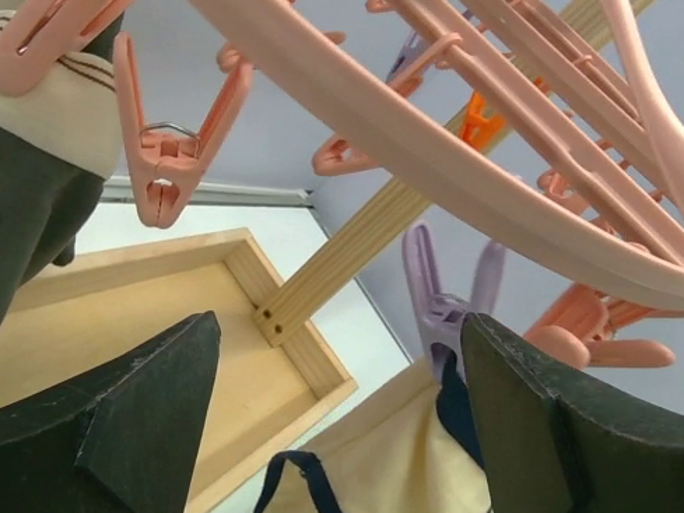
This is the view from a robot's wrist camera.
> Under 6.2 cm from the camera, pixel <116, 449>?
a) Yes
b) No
b
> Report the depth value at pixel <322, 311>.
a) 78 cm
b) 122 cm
a
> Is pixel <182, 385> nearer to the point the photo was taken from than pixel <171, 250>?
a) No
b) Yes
b
